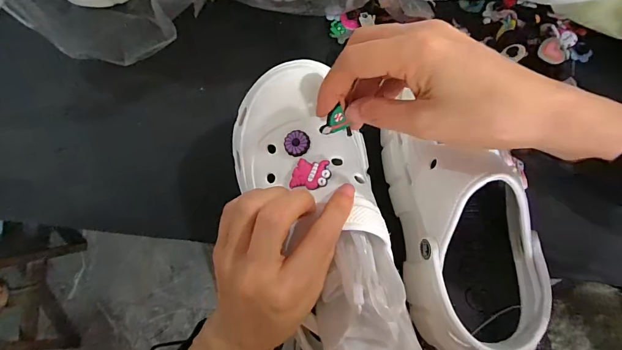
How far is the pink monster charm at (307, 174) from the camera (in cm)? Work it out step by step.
Opposite edges: (291, 174), (331, 174)
Real size: about 2.9 cm
Size in pixels = 331 - 291 = 40 px
Focal length: about 360 px
Depth = focal length * real size / size in pixels = 360 * 2.9 / 40 = 26.1 cm
